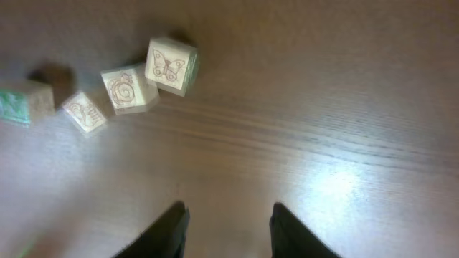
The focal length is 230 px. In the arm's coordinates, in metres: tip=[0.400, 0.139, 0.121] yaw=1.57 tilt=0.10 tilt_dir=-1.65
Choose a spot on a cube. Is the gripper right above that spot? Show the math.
Cube: pixel (26, 96)
Where the gripper would land: (242, 108)
Gap right in the image ≈ -0.187 m
Gap up in the image ≈ 0.013 m
Image right, in the arm's axes = (cos(yaw), sin(yaw)) = (cos(1.57), sin(1.57)) = (0.001, 1.000)
Image up, in the arm's axes = (-sin(yaw), cos(yaw)) = (-1.000, 0.001)
Move = gap right × image right + gap up × image up = -0.187 × (0.001, 1.000) + 0.013 × (-1.000, 0.001) = (-0.013, -0.187) m
Target = tip + move = (0.400, 0.139) + (-0.013, -0.187) = (0.387, -0.048) m
Distance to move = √((-0.013)² + (-0.187)²) = 0.187 m
Lined up (within 0.02 m)? 0.187 ≥ 0.02, so no
